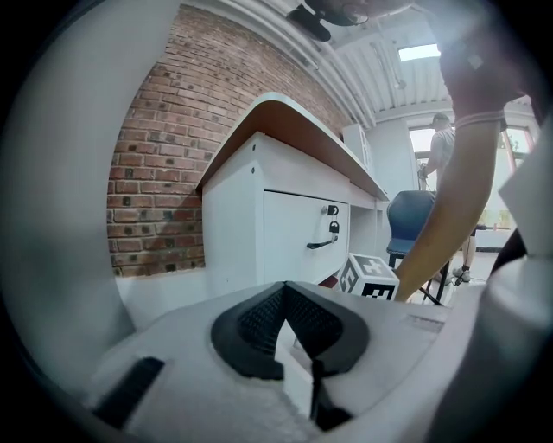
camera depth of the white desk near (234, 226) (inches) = 9
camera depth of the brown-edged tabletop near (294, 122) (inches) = 5
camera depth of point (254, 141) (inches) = 6
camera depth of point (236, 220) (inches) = 8
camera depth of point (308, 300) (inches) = 3
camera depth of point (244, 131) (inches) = 6
